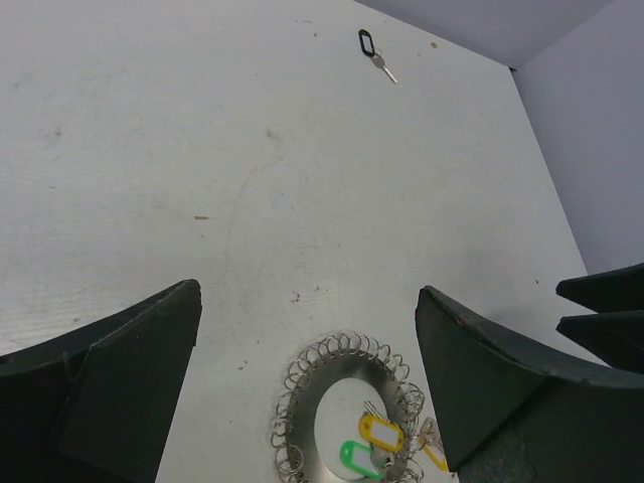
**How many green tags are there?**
There is one green tag.

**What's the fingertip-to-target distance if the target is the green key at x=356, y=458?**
That's about 27 cm.

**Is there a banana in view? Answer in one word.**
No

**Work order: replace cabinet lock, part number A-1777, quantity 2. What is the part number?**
The part number is A-1777.

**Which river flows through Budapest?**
The Danube

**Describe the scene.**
A dark gripper is above a pale, slightly marked surface. Near the bottom is a round object edged with wire loops, with keys on yellow and green tags in and beside it. Another key with a black tag lies alone near the top.

